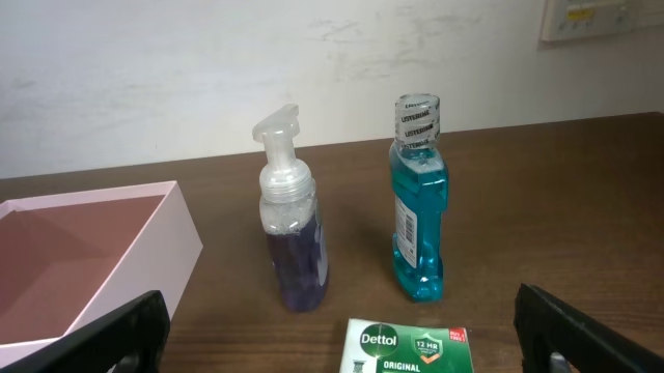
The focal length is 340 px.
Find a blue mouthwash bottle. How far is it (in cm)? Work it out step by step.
Pixel: (417, 207)
Opposite edges: (396, 198), (447, 197)
Apparent span = √((447 − 396)² + (198 − 197)²) = 51 px
Real span ≈ 3.9 cm
Distance = focal length × real span ÷ apparent span = 340 × 3.9 ÷ 51 = 26.0 cm
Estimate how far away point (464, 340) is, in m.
0.234
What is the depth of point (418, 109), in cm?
22.6
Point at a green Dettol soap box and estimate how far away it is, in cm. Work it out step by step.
Pixel: (408, 347)
Opposite edges: (344, 345), (469, 345)
Apparent span = 469 − 344 = 125 px
Real span ≈ 8.6 cm
Distance = focal length × real span ÷ apparent span = 340 × 8.6 ÷ 125 = 23.4 cm
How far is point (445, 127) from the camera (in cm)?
60.4
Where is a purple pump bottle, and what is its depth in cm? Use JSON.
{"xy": [291, 233], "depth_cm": 25.7}
